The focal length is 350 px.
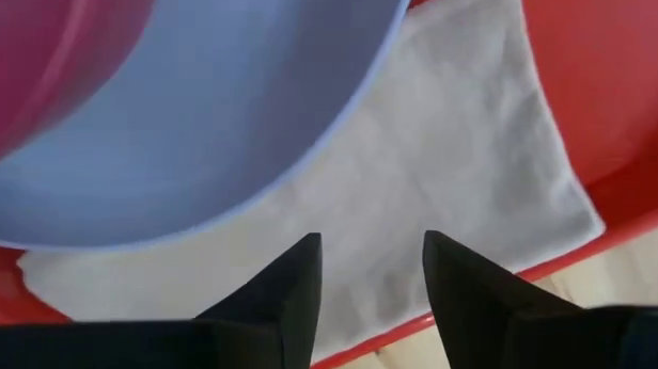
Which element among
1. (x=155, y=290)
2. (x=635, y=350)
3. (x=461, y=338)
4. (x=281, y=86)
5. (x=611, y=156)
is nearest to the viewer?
(x=635, y=350)

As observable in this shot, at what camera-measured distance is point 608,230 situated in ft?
0.49

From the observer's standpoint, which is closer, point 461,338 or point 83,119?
point 461,338

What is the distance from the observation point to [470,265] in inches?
3.02

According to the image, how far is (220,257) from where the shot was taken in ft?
0.57

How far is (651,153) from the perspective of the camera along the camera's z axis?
151 millimetres

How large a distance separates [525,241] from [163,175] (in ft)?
0.54

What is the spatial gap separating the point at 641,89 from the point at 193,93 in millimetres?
189

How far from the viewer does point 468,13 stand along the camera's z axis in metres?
0.14

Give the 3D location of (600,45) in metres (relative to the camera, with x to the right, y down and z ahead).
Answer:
(0.112, -0.057, 0.137)

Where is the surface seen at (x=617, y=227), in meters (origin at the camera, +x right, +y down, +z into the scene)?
(0.130, 0.019, 0.149)

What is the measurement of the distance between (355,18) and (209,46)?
0.06 metres

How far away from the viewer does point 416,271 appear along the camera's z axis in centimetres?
17.0

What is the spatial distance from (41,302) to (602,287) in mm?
297

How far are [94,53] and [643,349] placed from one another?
15.8 centimetres

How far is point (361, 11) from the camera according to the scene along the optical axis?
0.11 metres

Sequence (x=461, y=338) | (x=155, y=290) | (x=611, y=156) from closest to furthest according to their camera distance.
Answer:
1. (x=461, y=338)
2. (x=611, y=156)
3. (x=155, y=290)

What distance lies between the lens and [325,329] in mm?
178

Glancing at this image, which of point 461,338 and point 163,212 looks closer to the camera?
point 461,338

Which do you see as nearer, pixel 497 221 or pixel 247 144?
pixel 247 144

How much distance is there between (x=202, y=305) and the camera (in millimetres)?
184

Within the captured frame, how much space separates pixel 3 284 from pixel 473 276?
0.21 m

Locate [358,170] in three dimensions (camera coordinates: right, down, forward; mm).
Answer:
(14, -7, 159)
